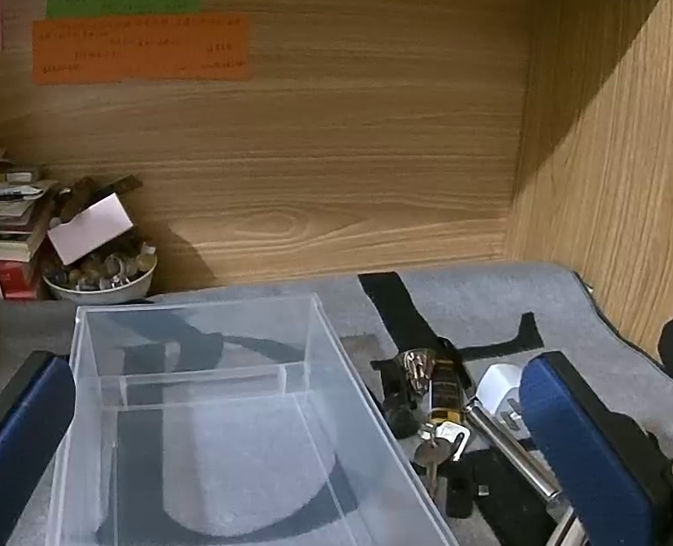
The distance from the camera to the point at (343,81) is 51.1 cm.
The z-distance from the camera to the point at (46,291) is 42.4 cm.
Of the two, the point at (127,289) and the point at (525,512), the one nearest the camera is the point at (525,512).
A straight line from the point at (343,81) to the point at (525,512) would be 41.9 cm long.
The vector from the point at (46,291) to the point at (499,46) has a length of 52.9 cm.
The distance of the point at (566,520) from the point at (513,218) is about 43.4 cm.
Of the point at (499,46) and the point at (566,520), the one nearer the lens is the point at (566,520).
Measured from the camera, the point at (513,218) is 62.6 cm away.
